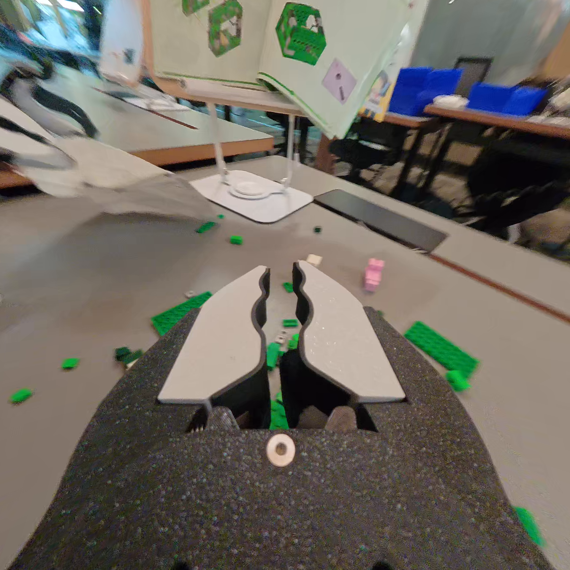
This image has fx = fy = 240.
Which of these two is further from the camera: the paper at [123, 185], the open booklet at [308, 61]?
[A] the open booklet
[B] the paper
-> A
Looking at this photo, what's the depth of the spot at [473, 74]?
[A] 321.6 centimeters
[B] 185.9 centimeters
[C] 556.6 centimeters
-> B
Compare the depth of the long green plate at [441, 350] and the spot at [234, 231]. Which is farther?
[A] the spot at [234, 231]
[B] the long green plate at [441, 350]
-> A
